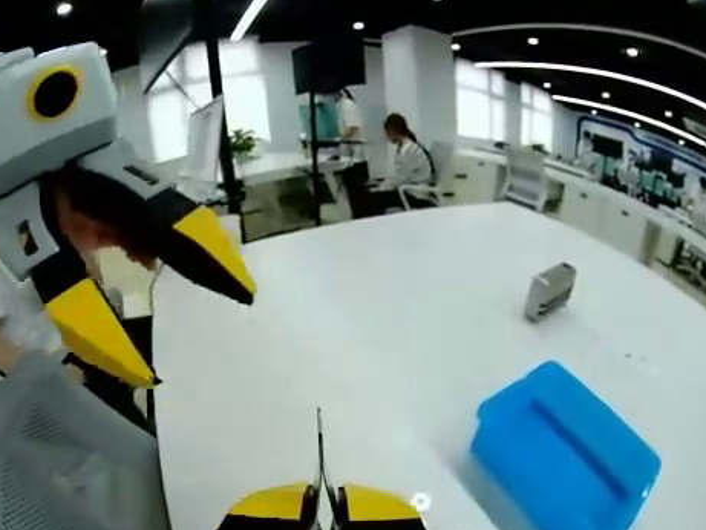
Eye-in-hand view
### What's the z-distance of the blue container at (564, 455) from the camera? Reply in plain English.
From the lens, the blue container at (564, 455) is about 22.1 cm away.

### Estimate how far from the lens the counter at (409, 351) is. Reply in plain English.
The counter at (409, 351) appears at a camera distance of 37.3 cm.

### Give the range difference of point (235, 400) relative to point (573, 406). Reply in plain English.
Behind point (573, 406), at a greater camera distance, sits point (235, 400), by 5.8 cm.

### Could you estimate how far point (325, 123) is from the camera? Reply in plain English.
Point (325, 123) has a depth from the camera of 174.7 cm.

### In terms of distance from the camera, does point (256, 88) exceed point (386, 319)? Reply YES or NO.
YES.

### How far does the blue container at (564, 455) sit from the counter at (409, 351)? Reply in plain English.
The Euclidean distance from the counter at (409, 351) to the blue container at (564, 455) measures 21.6 cm.

